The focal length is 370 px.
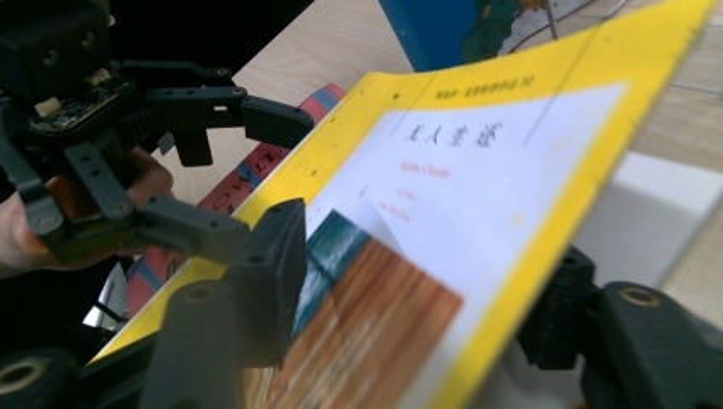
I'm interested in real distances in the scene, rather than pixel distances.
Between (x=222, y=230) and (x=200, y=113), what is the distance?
0.088 meters

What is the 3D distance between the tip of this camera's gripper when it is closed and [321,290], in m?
0.029

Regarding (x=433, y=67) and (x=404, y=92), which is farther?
(x=433, y=67)

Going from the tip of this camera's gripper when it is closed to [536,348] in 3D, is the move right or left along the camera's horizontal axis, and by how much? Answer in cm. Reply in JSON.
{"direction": "right", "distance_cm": 2.7}

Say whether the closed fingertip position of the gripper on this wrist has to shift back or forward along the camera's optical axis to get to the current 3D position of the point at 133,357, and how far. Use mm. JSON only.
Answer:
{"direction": "back", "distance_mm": 49}

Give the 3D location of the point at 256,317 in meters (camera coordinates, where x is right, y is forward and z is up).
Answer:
(-0.019, 0.068, -0.021)

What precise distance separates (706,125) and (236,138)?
0.354m

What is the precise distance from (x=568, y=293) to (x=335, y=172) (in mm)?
100

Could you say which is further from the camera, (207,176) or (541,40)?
(207,176)

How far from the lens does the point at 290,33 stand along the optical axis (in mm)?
467

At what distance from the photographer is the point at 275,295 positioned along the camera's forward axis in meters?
0.068

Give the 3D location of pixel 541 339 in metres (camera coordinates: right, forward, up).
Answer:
(0.036, 0.073, -0.027)

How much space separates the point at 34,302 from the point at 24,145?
0.334 meters

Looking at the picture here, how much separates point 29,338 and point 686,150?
0.567m

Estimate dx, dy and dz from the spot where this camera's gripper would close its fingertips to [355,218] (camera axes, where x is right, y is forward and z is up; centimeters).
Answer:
(-1.1, 1.2, 0.2)

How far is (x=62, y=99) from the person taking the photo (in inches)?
6.61

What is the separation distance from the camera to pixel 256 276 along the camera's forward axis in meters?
0.066

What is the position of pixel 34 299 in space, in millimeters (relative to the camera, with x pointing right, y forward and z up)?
(-344, 388, -100)

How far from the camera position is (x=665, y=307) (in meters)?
0.063

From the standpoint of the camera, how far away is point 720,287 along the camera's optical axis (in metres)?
0.129

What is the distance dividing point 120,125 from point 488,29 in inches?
8.45

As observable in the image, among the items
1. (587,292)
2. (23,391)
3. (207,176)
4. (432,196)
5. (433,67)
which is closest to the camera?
(23,391)

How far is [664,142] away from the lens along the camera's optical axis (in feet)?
0.541

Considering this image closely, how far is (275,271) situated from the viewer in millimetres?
68

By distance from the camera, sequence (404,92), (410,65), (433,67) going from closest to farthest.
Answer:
1. (404,92)
2. (433,67)
3. (410,65)

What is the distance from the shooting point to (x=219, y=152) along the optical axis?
37.8 centimetres
